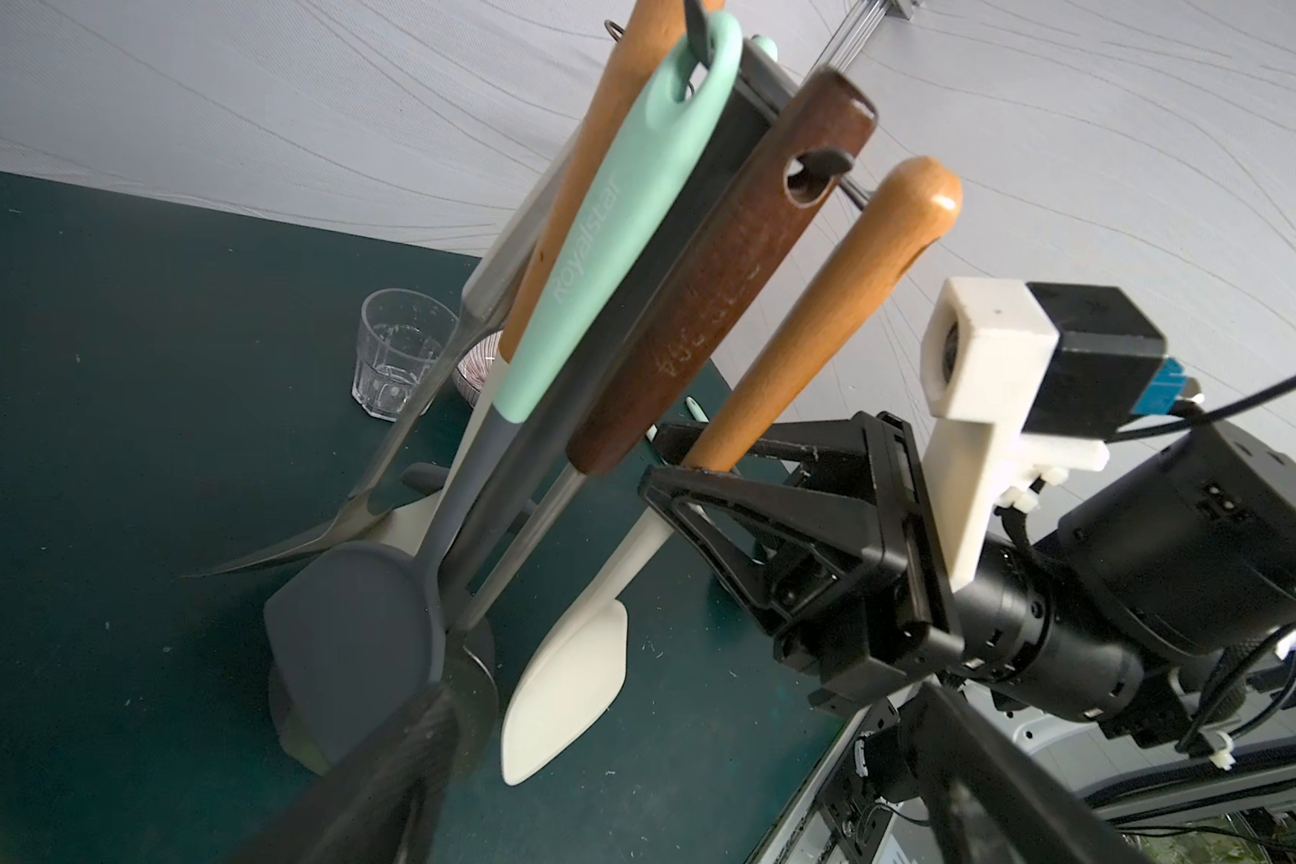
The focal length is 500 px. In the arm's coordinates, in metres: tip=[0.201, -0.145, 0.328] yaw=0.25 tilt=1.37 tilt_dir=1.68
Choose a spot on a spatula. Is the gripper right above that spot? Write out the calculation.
Spatula: pixel (820, 325)
Going straight down, the gripper lands: below the image
Gap right in the image ~ 0.013 m
Gap up in the image ~ 0.081 m
Image right, in the arm's axes = (cos(yaw), sin(yaw)) = (cos(0.25), sin(0.25)) = (0.969, 0.247)
Image up, in the arm's axes = (-sin(yaw), cos(yaw)) = (-0.247, 0.969)
Move = gap right * image right + gap up * image up = 0.013 * (0.969, 0.247) + 0.081 * (-0.247, 0.969) = (-0.007, 0.082) m
Goal = tip + move = (0.201, -0.145) + (-0.007, 0.082) = (0.194, -0.063) m
Distance to move = sqrt((-0.007)**2 + 0.082**2) = 0.082 m
Lined up (within 0.02 m)? 0.082 >= 0.02, so no
